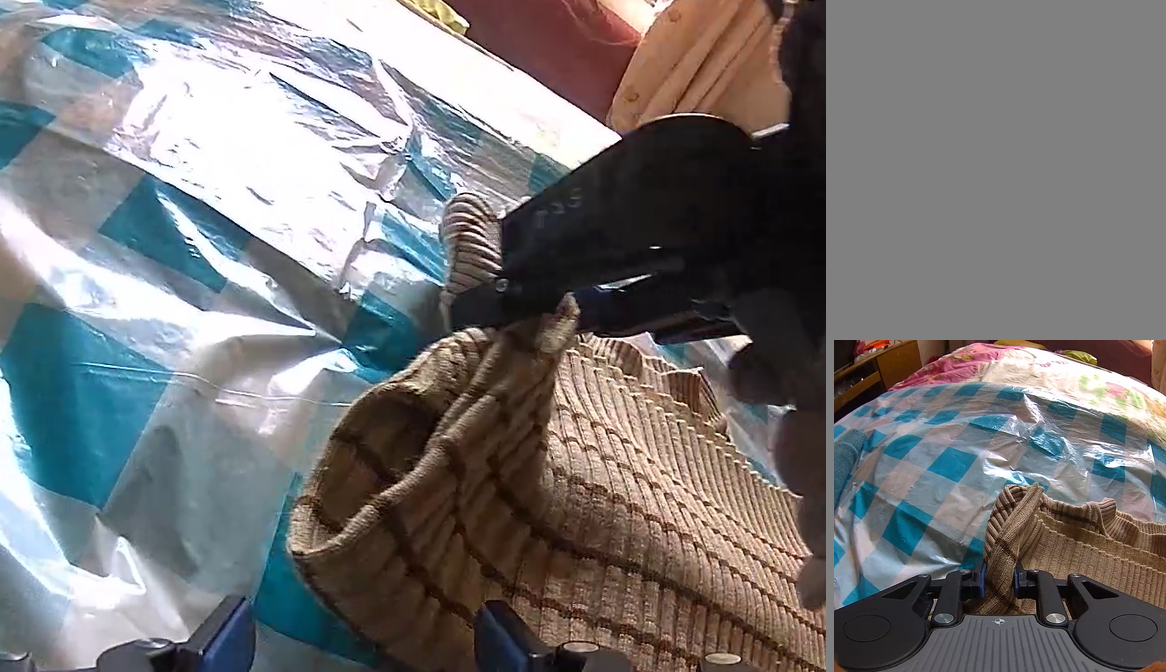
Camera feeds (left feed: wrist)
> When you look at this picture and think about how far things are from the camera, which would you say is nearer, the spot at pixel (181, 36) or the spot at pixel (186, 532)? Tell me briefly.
It's the spot at pixel (186, 532).
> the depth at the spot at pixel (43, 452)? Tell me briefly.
15.8 centimeters or so.
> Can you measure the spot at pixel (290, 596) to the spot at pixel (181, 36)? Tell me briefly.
The distance is about 41.4 centimeters.
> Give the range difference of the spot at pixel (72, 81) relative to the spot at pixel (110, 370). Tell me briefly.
9.8 centimeters.
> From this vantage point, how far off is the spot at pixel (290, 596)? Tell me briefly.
The camera is 18.2 centimeters from the spot at pixel (290, 596).
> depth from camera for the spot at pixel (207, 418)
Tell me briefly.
Roughly 19.9 centimeters.
